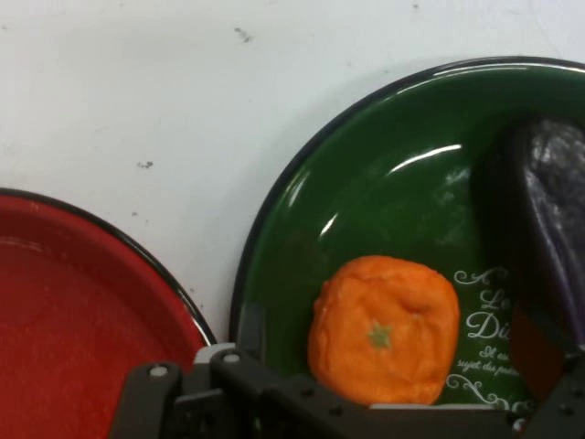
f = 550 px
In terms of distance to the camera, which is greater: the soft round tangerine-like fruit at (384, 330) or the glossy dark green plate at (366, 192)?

Probably the glossy dark green plate.

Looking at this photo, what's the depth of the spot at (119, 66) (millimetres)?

Depth: 279 mm.

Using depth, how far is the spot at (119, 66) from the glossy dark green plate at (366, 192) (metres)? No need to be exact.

I'd say 0.14 m.

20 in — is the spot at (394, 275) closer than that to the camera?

yes

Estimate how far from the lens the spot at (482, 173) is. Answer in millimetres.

243 mm, roughly.

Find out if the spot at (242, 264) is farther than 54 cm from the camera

no

